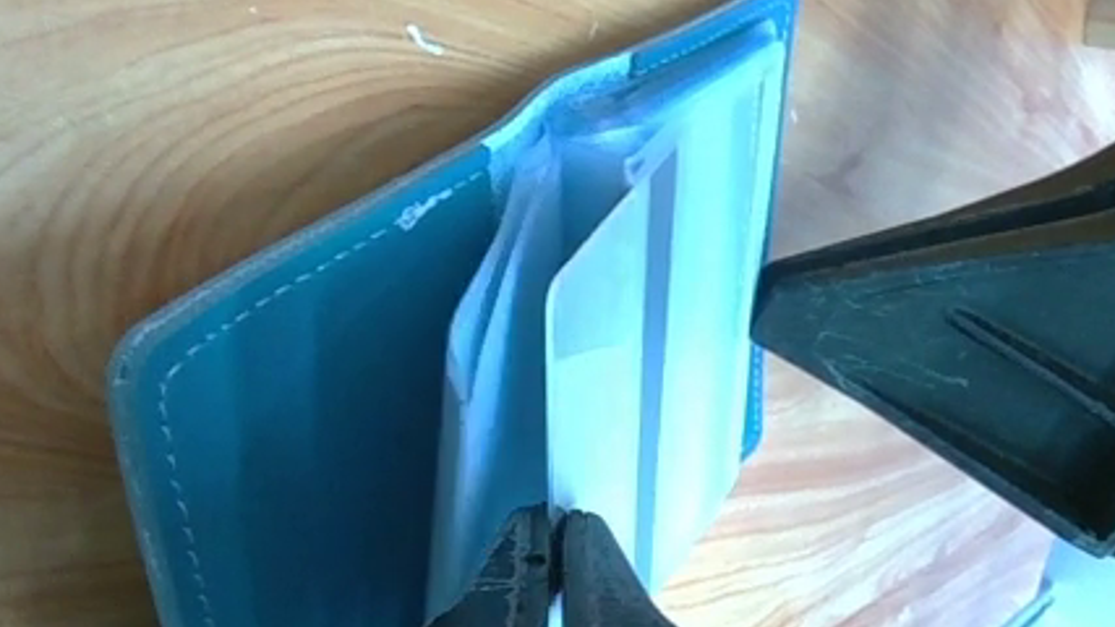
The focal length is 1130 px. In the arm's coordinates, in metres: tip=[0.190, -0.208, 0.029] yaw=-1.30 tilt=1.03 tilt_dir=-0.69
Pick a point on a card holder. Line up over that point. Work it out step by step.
Card holder: pixel (309, 419)
Where the gripper would land: (404, 477)
Error right in the image ≈ -0.027 m
Error up in the image ≈ 0.021 m
Image right, in the arm's axes = (cos(yaw), sin(yaw)) = (cos(-1.30), sin(-1.30)) = (0.267, -0.964)
Image up, in the arm's axes = (-sin(yaw), cos(yaw)) = (0.964, 0.267)
Move = error right × image right + error up × image up = -0.027 × (0.267, -0.964) + 0.021 × (0.964, 0.267) = (0.013, 0.032) m
New position = tip + move = (0.190, -0.208) + (0.013, 0.032) = (0.203, -0.176) m
Distance to move = √(0.013² + 0.032²) = 0.035 m
Lined up before moving (within 0.02 m)? 0.035 ≥ 0.02, so no
